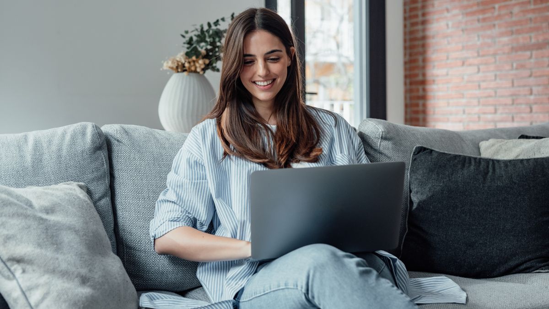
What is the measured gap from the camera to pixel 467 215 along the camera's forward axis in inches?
61.6

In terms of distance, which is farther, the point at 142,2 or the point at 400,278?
the point at 142,2

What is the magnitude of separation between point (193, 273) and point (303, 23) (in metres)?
2.90

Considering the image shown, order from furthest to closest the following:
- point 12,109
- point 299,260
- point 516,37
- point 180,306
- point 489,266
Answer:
point 516,37
point 12,109
point 489,266
point 180,306
point 299,260

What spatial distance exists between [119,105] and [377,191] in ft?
7.59

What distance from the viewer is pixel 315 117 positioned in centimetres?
166

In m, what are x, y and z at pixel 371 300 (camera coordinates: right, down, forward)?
(0.19, 0.29, 1.03)

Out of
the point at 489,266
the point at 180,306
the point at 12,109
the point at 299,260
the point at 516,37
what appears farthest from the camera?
the point at 516,37

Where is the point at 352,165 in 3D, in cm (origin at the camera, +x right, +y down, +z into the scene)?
(17, 2, 111)

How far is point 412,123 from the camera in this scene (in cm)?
484

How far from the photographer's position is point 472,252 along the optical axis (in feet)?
5.10

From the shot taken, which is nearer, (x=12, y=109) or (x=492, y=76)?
(x=12, y=109)

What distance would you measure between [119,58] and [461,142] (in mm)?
2065

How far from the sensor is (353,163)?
63.1 inches

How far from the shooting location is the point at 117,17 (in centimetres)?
309

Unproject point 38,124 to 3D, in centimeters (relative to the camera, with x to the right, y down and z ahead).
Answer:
(-131, -16, 287)

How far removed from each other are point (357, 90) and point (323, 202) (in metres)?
3.55

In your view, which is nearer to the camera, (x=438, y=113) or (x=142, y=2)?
(x=142, y=2)

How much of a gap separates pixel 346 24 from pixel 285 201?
3.82 meters

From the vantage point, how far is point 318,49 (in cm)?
457

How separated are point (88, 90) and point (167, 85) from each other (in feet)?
2.55

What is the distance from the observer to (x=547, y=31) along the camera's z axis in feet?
12.9

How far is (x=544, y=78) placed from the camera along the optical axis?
13.0 feet
